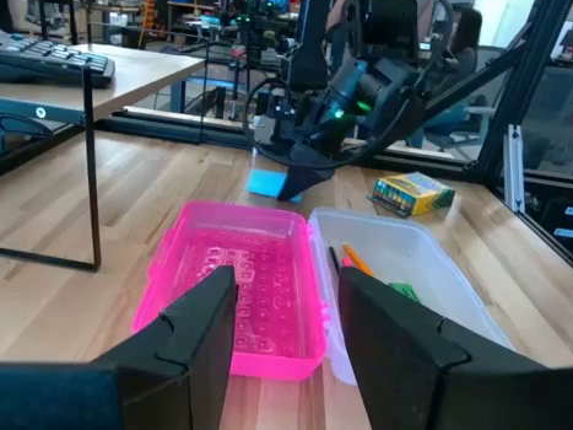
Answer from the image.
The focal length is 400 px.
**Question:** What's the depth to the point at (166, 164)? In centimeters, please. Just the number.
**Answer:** 60.0

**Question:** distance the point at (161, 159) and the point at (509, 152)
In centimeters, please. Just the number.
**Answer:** 58.0

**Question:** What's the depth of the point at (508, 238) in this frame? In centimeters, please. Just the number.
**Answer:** 54.6

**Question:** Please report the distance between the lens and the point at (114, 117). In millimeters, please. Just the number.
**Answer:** 711

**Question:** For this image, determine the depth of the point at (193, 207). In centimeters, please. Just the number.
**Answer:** 42.7

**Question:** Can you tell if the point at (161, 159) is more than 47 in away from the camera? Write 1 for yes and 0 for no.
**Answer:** 0

